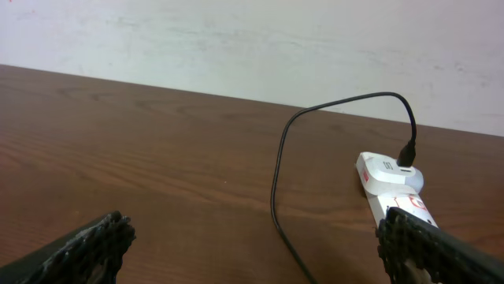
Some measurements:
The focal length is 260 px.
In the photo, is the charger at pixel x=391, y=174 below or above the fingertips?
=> above
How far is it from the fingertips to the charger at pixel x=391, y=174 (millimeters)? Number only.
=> 288
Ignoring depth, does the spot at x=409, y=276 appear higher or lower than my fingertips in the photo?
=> lower
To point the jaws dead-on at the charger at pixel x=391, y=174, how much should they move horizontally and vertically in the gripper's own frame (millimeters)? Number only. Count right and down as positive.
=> 177, 101
